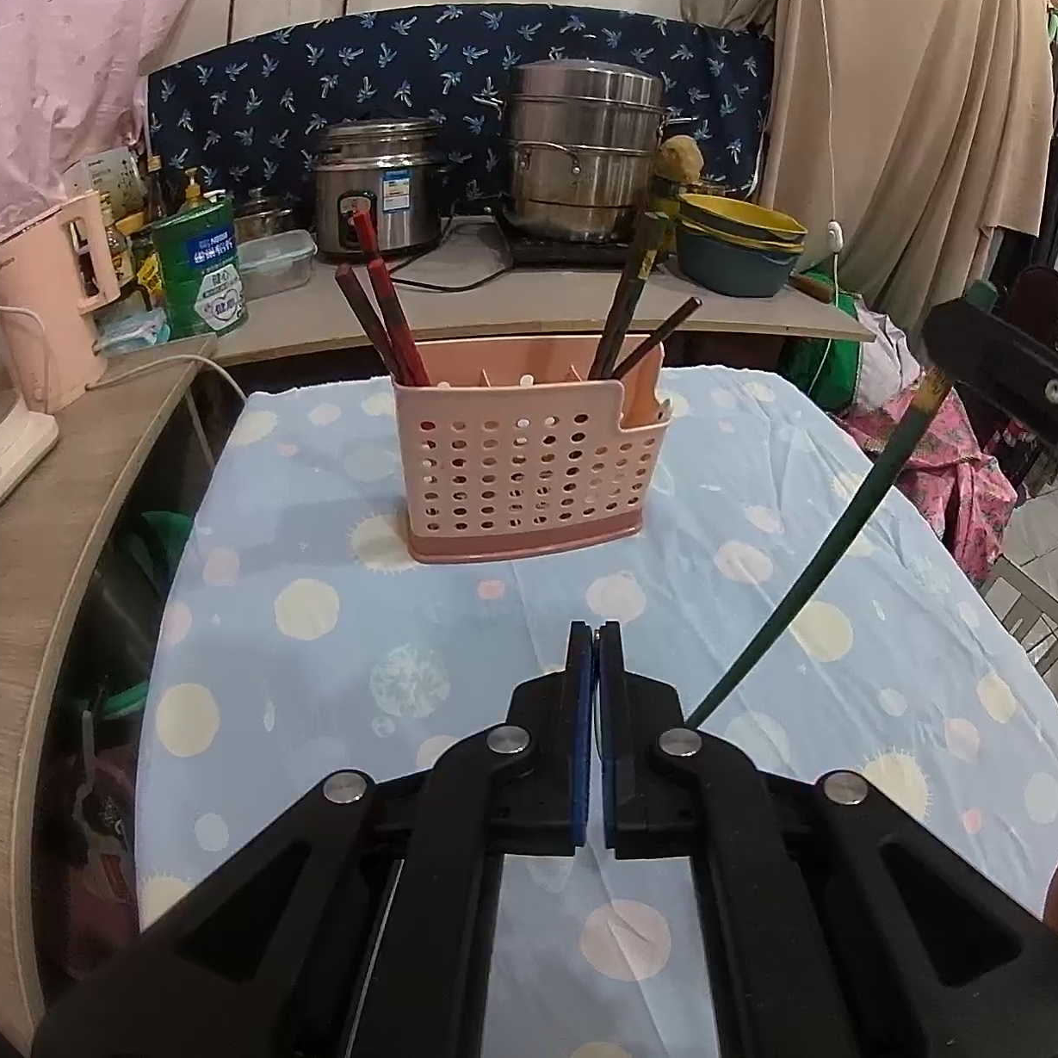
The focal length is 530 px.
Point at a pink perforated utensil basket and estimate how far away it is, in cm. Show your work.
Location: (524, 457)
Edge pixels: (401, 454), (662, 439)
Apparent size = sqrt((662 - 401)**2 + (454 - 439)**2) = 261 px
Physical size ~ 17.9 cm
Depth = focal length * physical size / apparent size = 530 * 17.9 / 261 = 36.3 cm
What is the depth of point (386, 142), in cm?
69.1
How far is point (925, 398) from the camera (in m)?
0.111
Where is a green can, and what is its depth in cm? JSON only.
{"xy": [194, 244], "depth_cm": 48.0}
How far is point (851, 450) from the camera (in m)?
0.567
